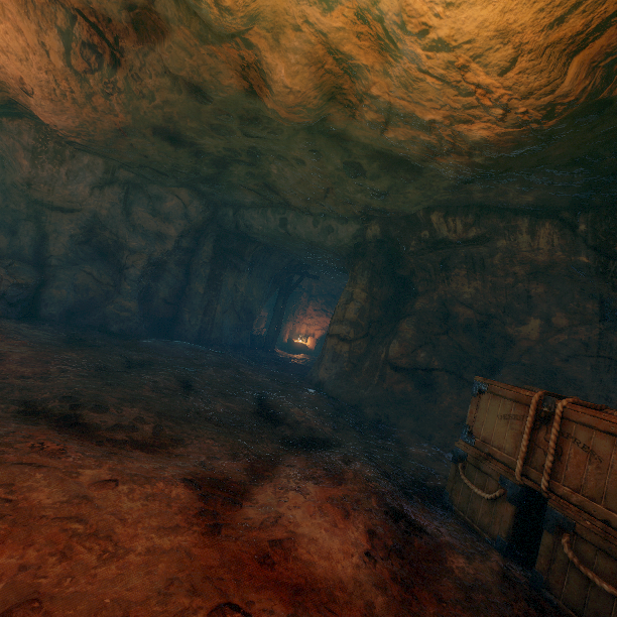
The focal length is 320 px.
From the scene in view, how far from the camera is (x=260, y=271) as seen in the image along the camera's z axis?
47.8 feet

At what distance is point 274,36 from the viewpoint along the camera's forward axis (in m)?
3.70

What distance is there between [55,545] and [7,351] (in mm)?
4771

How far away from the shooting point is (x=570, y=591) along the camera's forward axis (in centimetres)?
270

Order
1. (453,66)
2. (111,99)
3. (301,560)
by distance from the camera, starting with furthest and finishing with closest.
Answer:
(111,99) → (453,66) → (301,560)

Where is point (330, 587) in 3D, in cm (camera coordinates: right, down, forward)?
(16, 200, 231)

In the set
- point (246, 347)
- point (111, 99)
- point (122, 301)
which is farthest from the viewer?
point (246, 347)

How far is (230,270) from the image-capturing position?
12809mm

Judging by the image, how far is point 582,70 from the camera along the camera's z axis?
2911 mm

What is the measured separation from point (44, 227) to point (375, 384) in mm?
10625

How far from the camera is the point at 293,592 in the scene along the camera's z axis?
2.21 meters

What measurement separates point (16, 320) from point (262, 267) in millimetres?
8717

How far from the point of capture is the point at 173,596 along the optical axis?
74.5 inches

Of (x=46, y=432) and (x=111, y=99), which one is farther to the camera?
(x=111, y=99)

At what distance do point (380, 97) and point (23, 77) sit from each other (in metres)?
6.35

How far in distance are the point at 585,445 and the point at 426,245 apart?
588cm

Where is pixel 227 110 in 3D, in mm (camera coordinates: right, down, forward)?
(-1359, -3326, 5420)

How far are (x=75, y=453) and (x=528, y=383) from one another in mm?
7828

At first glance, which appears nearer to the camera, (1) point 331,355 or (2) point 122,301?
(1) point 331,355

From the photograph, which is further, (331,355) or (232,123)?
(331,355)

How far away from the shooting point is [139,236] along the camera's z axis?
1053 centimetres

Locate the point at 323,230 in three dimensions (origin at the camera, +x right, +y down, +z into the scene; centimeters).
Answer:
(47, -248, 1023)

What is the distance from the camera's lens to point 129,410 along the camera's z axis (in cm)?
410
